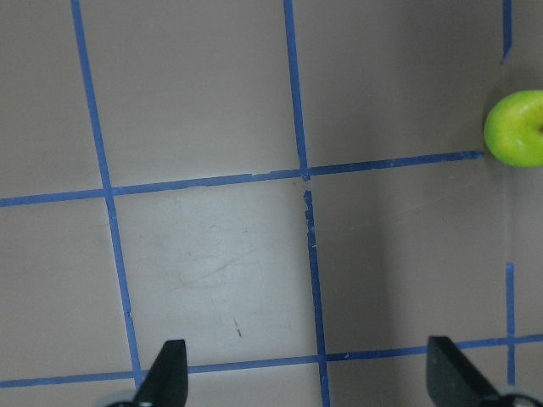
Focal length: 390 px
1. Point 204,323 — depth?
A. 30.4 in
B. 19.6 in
B
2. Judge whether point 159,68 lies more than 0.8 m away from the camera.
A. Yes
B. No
B
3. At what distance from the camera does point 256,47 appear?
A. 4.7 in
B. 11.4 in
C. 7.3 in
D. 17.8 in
D
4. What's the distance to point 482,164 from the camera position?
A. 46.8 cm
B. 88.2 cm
A
